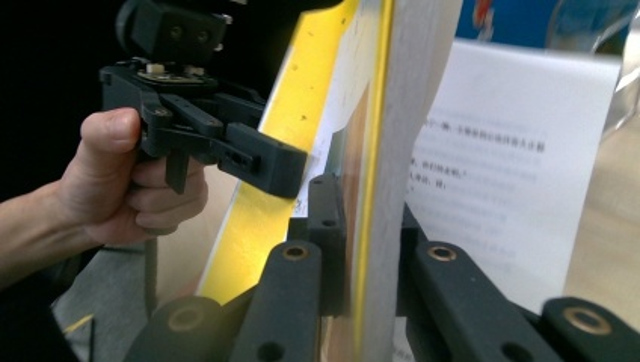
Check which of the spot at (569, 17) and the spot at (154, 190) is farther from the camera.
the spot at (569, 17)
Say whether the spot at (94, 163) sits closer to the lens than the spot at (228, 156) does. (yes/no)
no
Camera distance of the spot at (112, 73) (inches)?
approximately 7.5 inches
